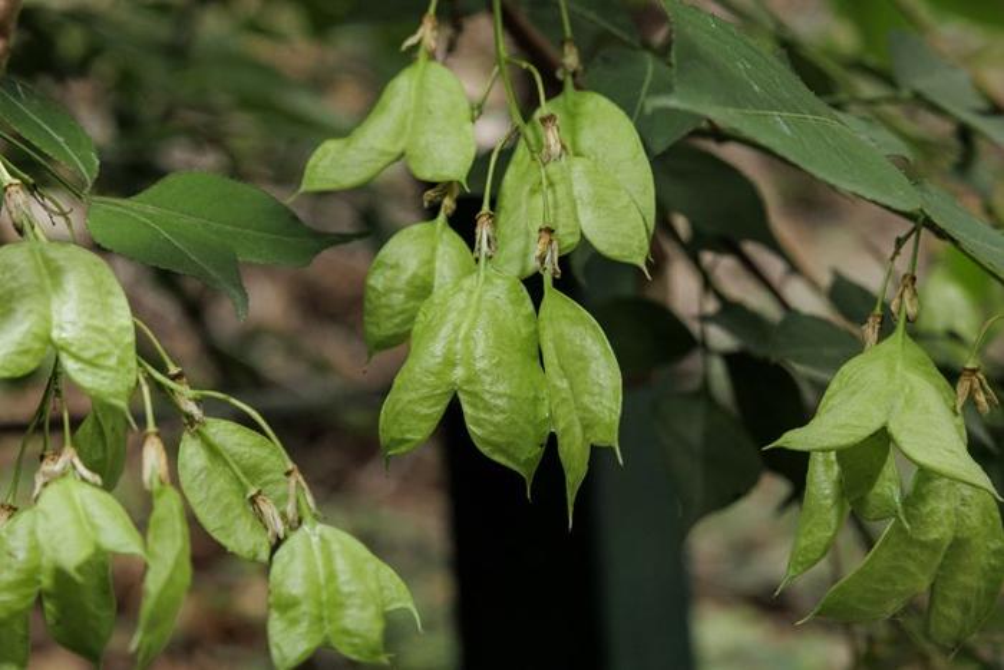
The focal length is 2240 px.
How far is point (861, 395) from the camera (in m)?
0.465
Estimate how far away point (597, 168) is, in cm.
49.8
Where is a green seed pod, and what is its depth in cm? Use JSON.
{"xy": [578, 385], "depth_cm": 47.7}
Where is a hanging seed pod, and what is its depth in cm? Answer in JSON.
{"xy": [578, 185], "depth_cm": 49.3}
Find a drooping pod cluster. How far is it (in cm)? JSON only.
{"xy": [488, 289], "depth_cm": 47.4}
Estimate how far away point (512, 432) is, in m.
0.473
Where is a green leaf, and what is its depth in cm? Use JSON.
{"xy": [205, 230], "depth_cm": 52.7}
